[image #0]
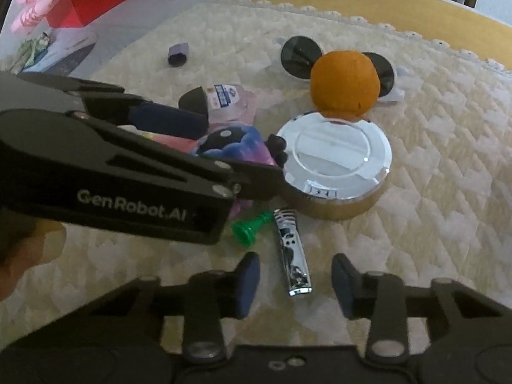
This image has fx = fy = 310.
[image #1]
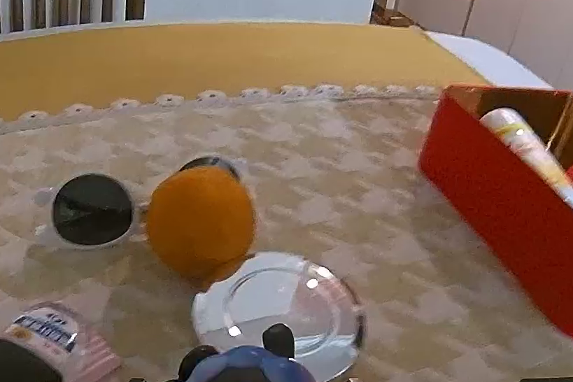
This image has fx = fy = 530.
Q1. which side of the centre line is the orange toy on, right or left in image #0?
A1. Right.

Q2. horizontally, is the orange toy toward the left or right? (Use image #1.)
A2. Left.

